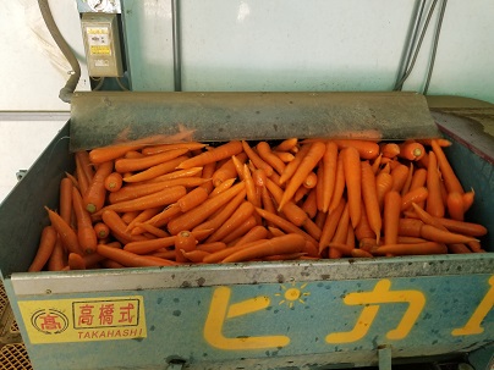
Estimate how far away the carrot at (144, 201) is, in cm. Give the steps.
Endpoints: (102, 212), (185, 188)
Physical size: about 20.8 cm
Size in pixels = sqrt((185 - 102)^2 + (212 - 188)^2) = 86 px
Focal length: about 370 px
Distance = focal length * physical size / size in pixels = 370 * 20.8 / 86 = 89.5 cm
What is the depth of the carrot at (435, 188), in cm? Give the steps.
Endpoints: (433, 152), (433, 216)
Physical size: about 16.6 cm
Size in pixels = 216 - 152 = 64 px
Distance = focal length * physical size / size in pixels = 370 * 16.6 / 64 = 96.0 cm
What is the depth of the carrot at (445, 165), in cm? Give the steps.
Endpoints: (432, 139), (460, 193)
Physical size: about 15.9 cm
Size in pixels = sqrt((460 - 432)^2 + (193 - 139)^2) = 61 px
Distance = focal length * physical size / size in pixels = 370 * 15.9 / 61 = 96.4 cm
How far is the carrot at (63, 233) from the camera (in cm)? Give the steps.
Endpoints: (49, 208), (76, 253)
Physical size: about 11.7 cm
Size in pixels = sqrt((76 - 49)^2 + (253 - 208)^2) = 52 px
Distance = focal length * physical size / size in pixels = 370 * 11.7 / 52 = 83.2 cm
